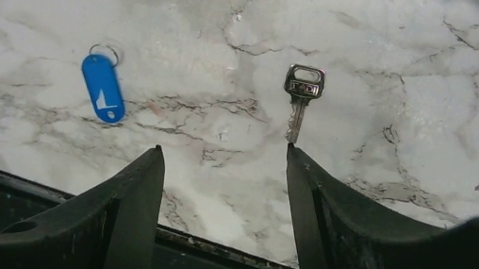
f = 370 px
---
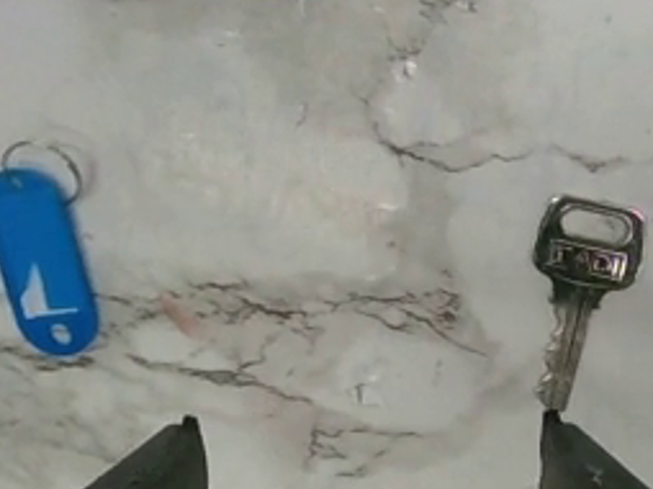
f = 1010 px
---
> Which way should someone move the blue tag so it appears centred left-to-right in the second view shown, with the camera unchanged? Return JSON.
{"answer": "right"}
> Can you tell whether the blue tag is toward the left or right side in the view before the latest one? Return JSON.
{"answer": "left"}
